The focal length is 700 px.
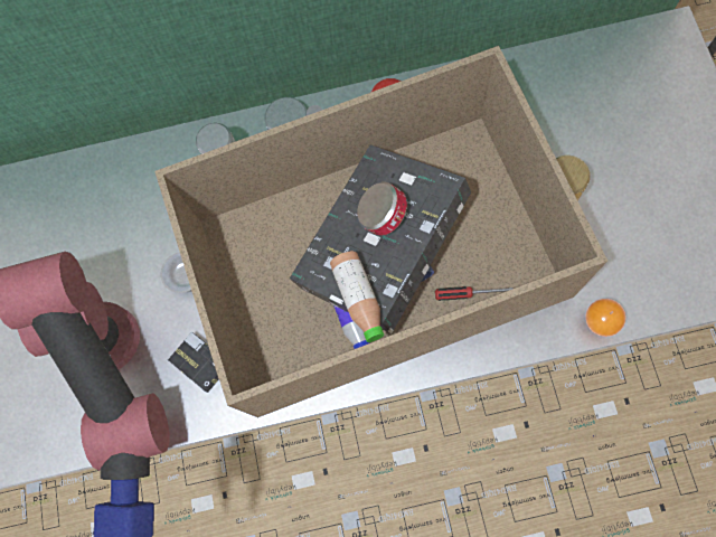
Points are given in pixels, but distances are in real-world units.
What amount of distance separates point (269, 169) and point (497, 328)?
494mm

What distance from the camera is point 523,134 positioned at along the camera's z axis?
3.815 ft

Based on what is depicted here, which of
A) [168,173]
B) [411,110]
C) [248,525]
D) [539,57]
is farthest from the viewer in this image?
[248,525]

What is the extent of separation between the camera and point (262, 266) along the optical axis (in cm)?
130.0

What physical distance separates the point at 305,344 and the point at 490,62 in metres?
0.581

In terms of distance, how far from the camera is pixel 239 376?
1136mm

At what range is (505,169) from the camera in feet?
4.343

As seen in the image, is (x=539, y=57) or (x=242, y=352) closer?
(x=242, y=352)

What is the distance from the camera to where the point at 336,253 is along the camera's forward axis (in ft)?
3.920

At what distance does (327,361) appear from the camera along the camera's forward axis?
1022 mm

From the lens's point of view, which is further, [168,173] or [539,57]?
[539,57]

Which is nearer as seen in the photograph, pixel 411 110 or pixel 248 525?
pixel 411 110

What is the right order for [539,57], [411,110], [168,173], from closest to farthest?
1. [168,173]
2. [411,110]
3. [539,57]

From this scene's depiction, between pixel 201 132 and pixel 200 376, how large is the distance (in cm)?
43.4

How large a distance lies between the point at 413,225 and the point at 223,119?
1.597 ft

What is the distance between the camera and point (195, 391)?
4.082ft

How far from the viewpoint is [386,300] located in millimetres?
1128

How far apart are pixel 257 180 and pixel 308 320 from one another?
26.9 centimetres

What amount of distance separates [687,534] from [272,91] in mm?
1510

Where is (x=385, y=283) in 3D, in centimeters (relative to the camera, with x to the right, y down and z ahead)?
(4.5, 2.5, 114.0)

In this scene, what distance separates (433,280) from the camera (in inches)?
50.04

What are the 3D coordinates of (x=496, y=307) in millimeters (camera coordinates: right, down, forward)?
(209, 58, 1057)

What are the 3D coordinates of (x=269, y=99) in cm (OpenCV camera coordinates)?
(-18.6, -35.5, 146.3)
